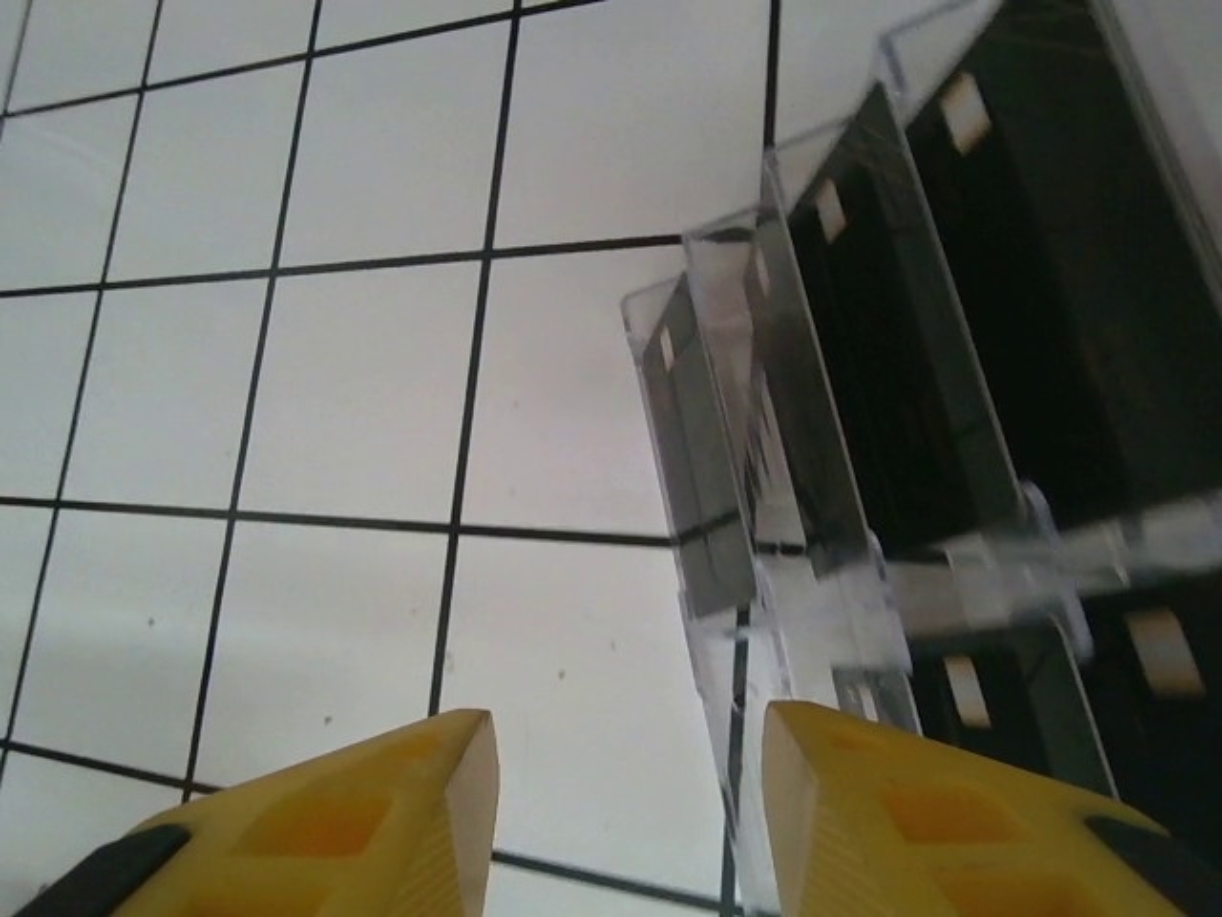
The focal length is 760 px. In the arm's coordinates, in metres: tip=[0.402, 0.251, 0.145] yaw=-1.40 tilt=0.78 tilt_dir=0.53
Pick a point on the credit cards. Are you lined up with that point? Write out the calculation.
Credit cards: pixel (869, 363)
Spot straight below the gripper: (778, 696)
Offset right in the image: about 0.034 m
Offset up in the image: about 0.067 m
Image right, in the arm's axes = (cos(yaw), sin(yaw)) = (cos(-1.40), sin(-1.40)) = (0.170, -0.985)
Image up, in the arm's axes = (-sin(yaw), cos(yaw)) = (0.985, 0.170)
Move = offset right * image right + offset up * image up = 0.034 * (0.170, -0.985) + 0.067 * (0.985, 0.170) = (0.072, -0.022) m
Target = tip + move = (0.402, 0.251) + (0.072, -0.022) = (0.474, 0.229) m
Length of the move = sqrt(0.072^2 + (-0.022)^2) = 0.075 m
Lined up (within 0.02 m)? 0.075 >= 0.02, so no
